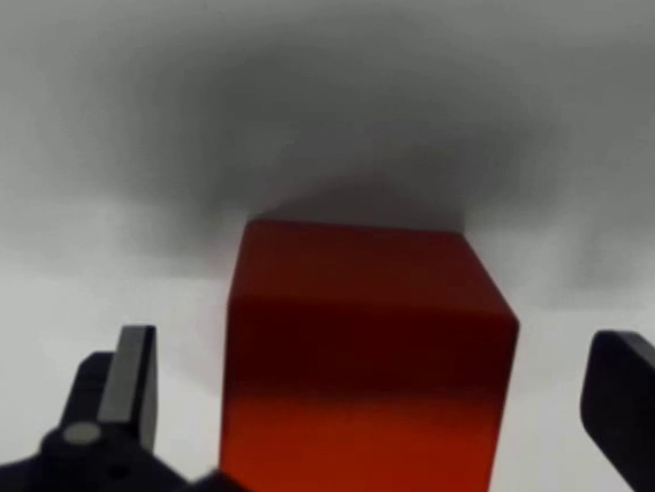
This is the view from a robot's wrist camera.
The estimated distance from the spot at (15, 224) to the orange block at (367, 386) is 9.5cm.
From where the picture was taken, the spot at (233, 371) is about 13.8cm away.
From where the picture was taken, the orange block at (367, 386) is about 14.0cm away.
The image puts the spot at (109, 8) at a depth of 16.6cm.
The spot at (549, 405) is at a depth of 20.1cm.
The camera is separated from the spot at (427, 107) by 17.6cm.
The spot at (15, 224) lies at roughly 18.0cm from the camera.
